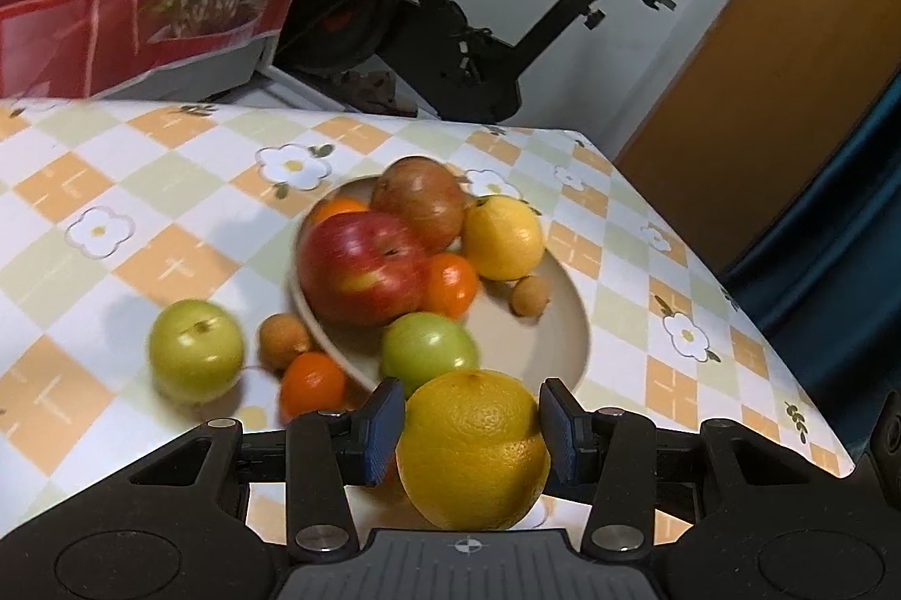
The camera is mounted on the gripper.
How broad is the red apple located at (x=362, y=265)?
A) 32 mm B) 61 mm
B)
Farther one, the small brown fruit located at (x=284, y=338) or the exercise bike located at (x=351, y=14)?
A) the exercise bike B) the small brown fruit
A)
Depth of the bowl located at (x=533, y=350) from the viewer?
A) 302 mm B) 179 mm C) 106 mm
A)
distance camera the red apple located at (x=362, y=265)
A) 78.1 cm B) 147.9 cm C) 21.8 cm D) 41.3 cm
C)
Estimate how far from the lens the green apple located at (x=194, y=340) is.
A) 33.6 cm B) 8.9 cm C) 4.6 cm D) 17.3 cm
D)
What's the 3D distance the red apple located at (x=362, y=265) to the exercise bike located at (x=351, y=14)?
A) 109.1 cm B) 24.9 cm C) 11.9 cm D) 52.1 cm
A)
